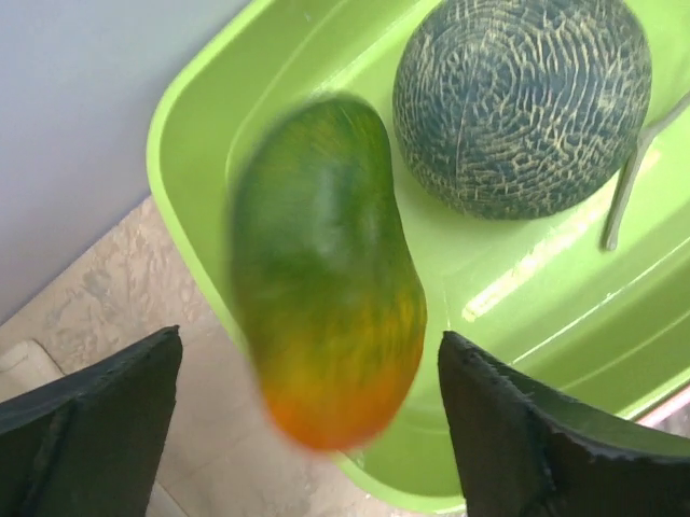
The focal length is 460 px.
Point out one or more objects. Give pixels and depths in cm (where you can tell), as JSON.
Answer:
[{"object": "tub", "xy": [195, 183], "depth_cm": 27.6}, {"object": "blurred green-and-orange fruit", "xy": [323, 270]}, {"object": "round green melon", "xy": [520, 102], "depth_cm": 19.0}]

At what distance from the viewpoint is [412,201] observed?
307 mm

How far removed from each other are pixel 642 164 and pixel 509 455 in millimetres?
266

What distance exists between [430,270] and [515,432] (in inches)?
8.61

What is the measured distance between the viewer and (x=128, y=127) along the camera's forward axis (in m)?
0.27

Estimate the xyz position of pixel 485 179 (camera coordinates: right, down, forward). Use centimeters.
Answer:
(6.3, -3.6, 21.1)

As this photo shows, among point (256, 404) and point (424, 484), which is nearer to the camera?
point (424, 484)

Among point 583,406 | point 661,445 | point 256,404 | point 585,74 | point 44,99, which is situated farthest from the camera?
point 256,404

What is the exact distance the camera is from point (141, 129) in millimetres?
279

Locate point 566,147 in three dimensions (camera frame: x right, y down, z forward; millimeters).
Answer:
(92, -46, 193)

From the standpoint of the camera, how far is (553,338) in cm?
28.8

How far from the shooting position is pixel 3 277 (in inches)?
12.12

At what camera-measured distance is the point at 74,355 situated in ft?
1.11

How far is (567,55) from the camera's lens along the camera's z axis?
18.3cm

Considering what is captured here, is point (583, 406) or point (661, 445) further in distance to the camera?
point (583, 406)

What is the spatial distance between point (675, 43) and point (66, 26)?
33.6 centimetres

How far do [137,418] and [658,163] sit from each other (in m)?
0.32

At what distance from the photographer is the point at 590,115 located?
0.19 m
